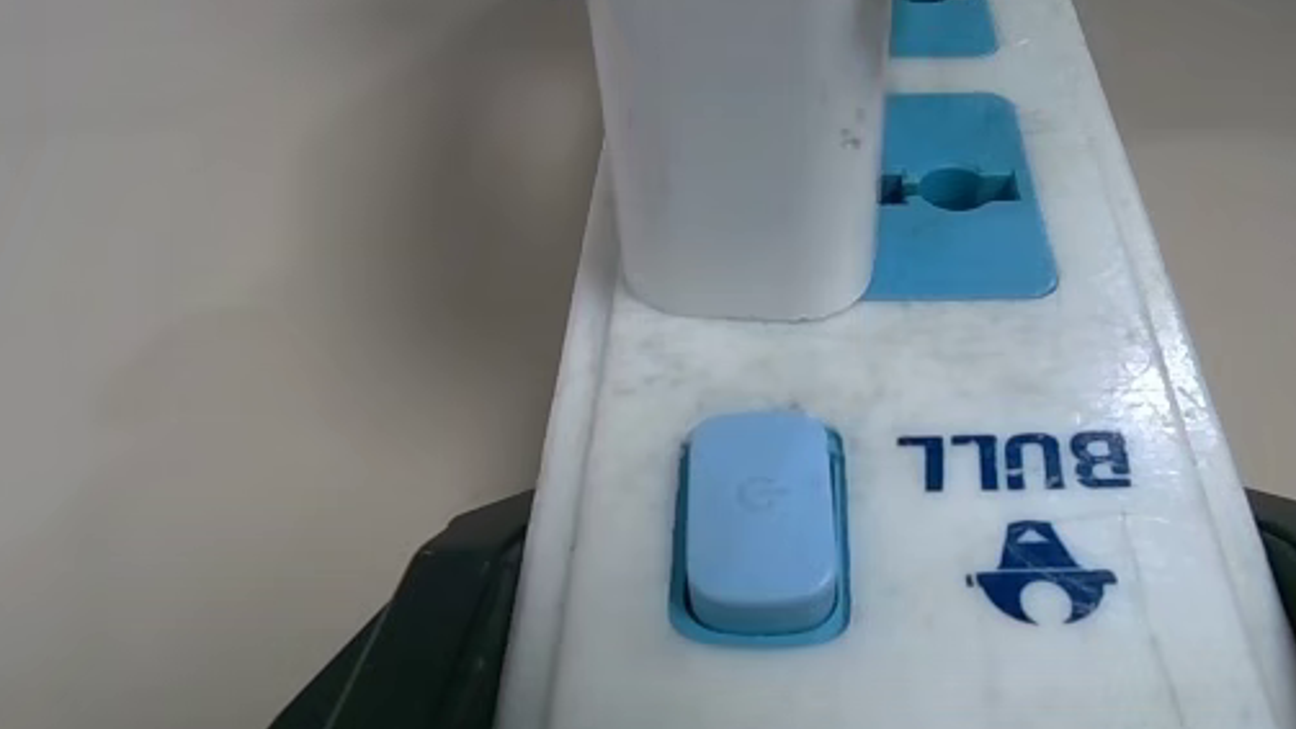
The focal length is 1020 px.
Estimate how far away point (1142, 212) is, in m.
0.103
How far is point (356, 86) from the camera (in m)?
0.167
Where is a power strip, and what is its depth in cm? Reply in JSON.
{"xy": [975, 568], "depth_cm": 7.5}
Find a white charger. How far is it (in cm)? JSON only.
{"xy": [727, 78], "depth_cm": 7.5}
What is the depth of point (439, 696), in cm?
6.7
